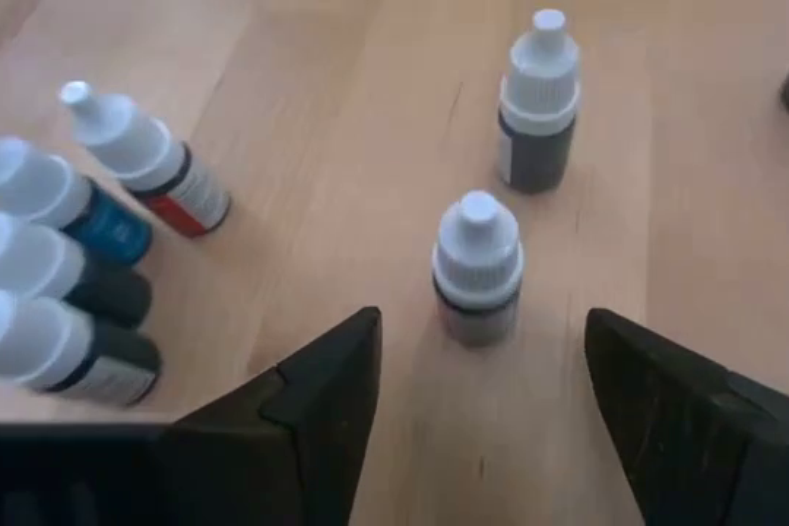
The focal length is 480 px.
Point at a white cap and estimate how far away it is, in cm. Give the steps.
Position in the image: (541, 89)
Edge pixels: (509, 70), (578, 74)
Size in pixels = sqrt((578 - 509)^2 + (74 - 70)^2) = 69 px
Physical size ≈ 1.4 cm
Depth = focal length * physical size / size in pixels = 480 * 1.4 / 69 = 9.7 cm
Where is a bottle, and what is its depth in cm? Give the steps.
Position in the image: (154, 165)
Edge pixels: (70, 82), (217, 225)
Size in pixels = sqrt((217 - 70)^2 + (225 - 82)^2) = 205 px
Physical size ≈ 4.6 cm
Depth = focal length * physical size / size in pixels = 480 * 4.6 / 205 = 10.8 cm
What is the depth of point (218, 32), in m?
0.168
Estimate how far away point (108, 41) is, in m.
0.171
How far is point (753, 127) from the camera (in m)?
0.131
